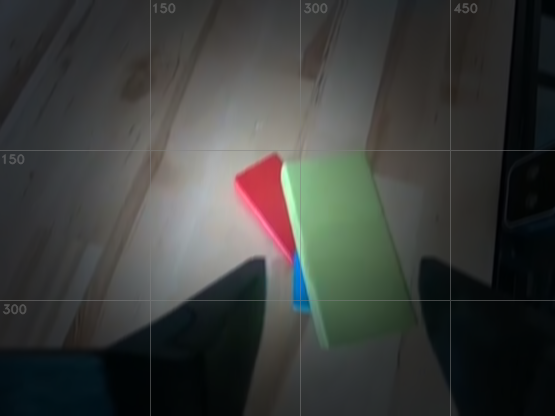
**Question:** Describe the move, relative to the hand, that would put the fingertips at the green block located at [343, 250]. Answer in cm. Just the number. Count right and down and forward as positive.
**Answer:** [0.0, -0.4, 1.0]

